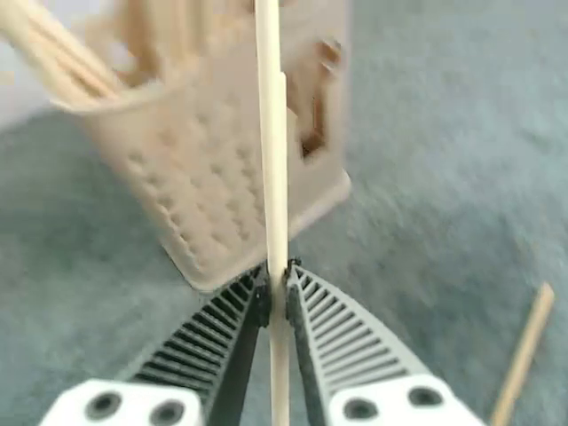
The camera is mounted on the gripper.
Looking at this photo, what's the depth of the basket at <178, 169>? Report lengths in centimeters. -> The camera is 18.4cm from the basket at <178, 169>.
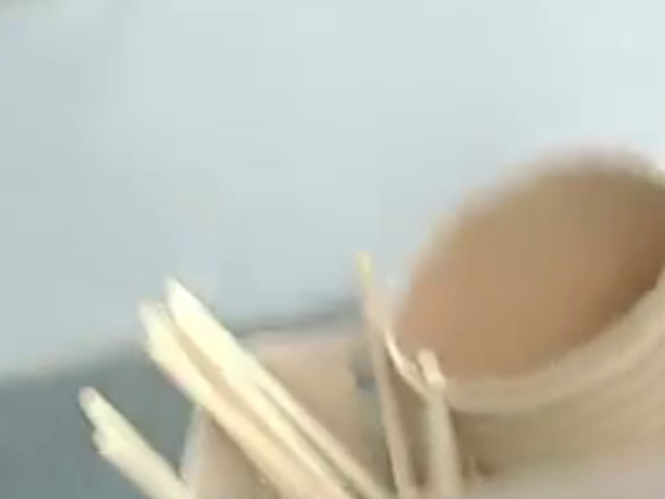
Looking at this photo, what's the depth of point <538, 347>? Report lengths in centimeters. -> The camera is 30.0cm from point <538, 347>.
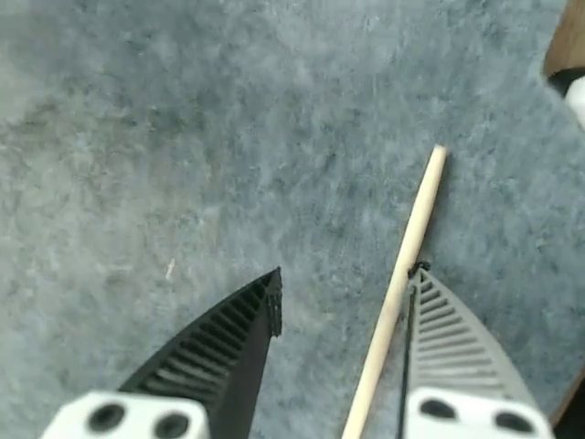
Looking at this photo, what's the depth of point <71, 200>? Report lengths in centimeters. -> The camera is 14.4cm from point <71, 200>.
